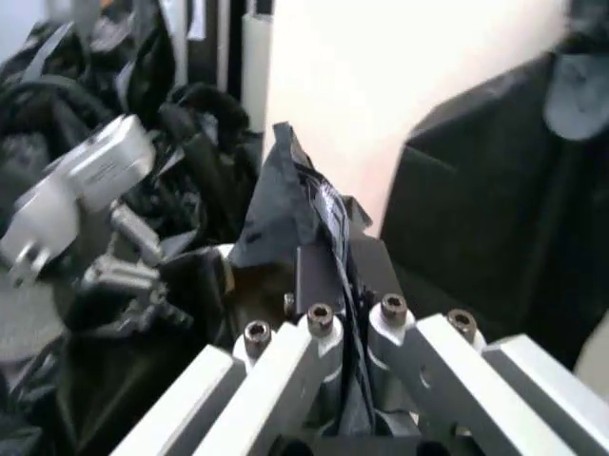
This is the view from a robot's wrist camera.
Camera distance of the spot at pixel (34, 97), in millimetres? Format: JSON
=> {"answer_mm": 759}
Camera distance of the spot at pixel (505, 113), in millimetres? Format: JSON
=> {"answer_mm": 337}
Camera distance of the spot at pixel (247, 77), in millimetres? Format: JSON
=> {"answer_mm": 1148}
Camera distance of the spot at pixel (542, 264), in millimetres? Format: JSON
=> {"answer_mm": 338}
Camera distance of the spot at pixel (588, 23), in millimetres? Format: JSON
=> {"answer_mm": 280}
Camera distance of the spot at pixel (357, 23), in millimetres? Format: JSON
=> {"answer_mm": 530}
